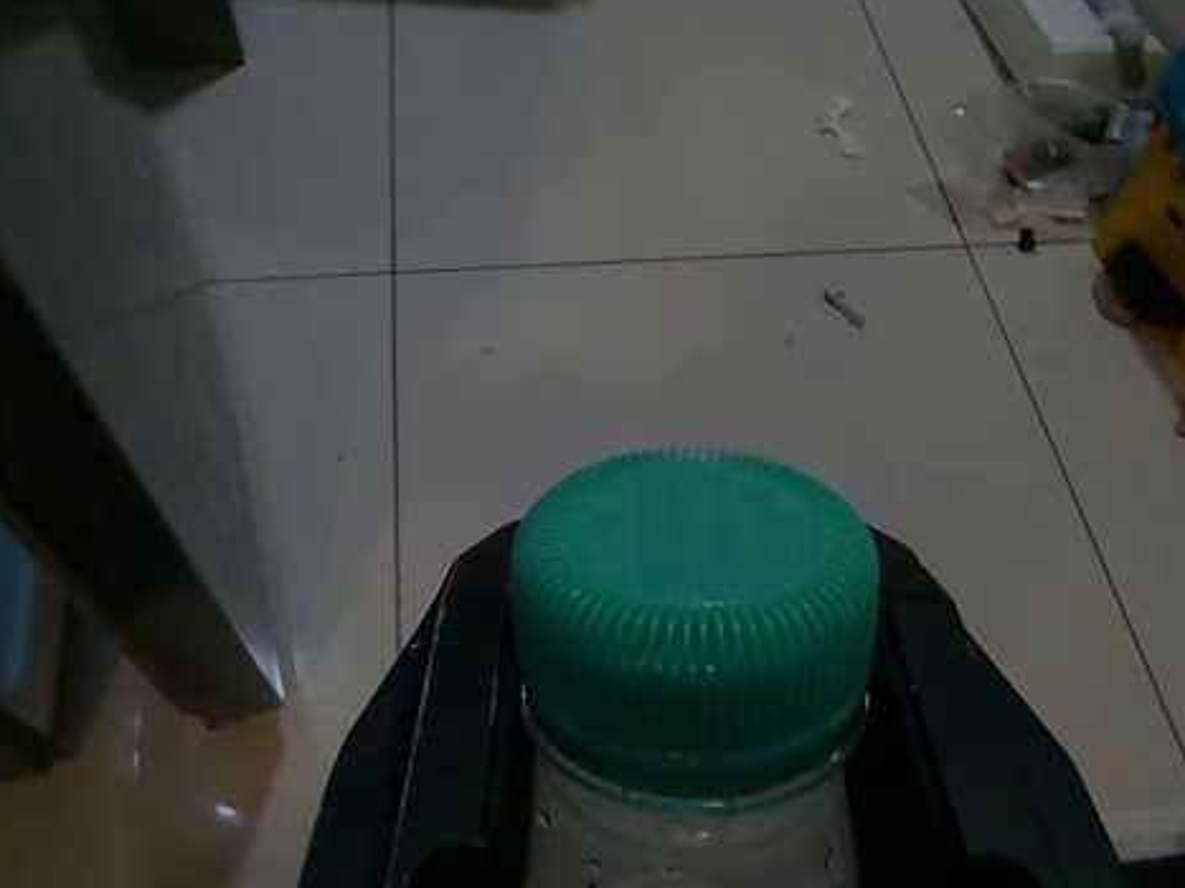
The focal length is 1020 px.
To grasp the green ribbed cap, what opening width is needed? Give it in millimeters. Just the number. 25
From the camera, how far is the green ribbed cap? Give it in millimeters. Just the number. 66
